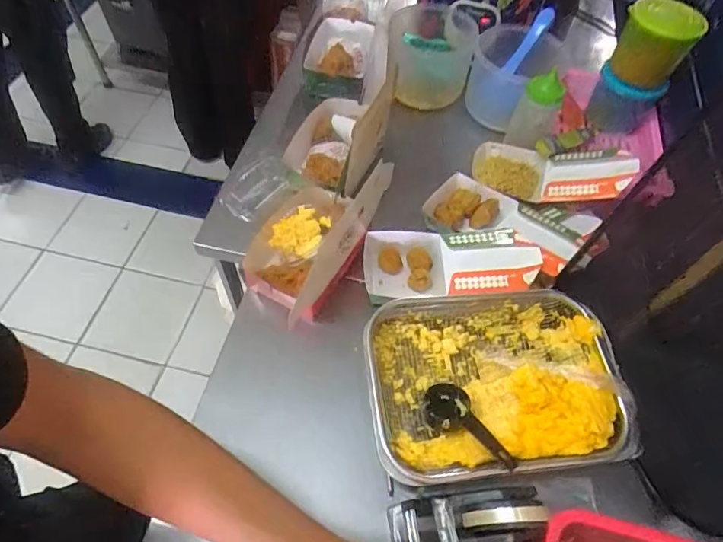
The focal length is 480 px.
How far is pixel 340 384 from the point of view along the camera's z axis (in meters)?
0.66

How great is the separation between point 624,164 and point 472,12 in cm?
40.3

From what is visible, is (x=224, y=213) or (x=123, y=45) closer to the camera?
(x=224, y=213)

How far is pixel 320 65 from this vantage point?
879 millimetres

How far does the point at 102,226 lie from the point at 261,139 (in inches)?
34.98

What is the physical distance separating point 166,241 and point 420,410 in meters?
1.26

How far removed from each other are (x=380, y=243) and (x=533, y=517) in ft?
1.34

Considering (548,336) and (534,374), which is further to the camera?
(548,336)

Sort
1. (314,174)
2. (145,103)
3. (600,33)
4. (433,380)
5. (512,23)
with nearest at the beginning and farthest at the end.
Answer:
(433,380) → (314,174) → (512,23) → (600,33) → (145,103)

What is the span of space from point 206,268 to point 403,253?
3.285 ft

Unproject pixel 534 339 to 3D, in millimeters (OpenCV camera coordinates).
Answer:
(234, 92, 654)

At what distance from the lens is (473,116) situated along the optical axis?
970mm

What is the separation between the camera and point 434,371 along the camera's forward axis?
24.73 inches

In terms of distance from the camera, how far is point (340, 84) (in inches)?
35.28

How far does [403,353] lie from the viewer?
633 mm

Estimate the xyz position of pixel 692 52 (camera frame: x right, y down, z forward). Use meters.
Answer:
(0.543, -0.358, 0.792)

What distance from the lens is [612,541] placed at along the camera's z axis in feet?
1.58

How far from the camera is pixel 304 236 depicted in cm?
68.5

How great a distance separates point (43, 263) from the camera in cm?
155.4

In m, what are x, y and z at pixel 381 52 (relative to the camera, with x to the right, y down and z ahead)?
(0.038, -0.414, 0.916)

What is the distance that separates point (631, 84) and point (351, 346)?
66.0 centimetres

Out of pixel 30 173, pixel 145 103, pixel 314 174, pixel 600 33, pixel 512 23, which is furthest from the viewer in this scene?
pixel 145 103

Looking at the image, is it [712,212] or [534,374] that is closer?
[534,374]
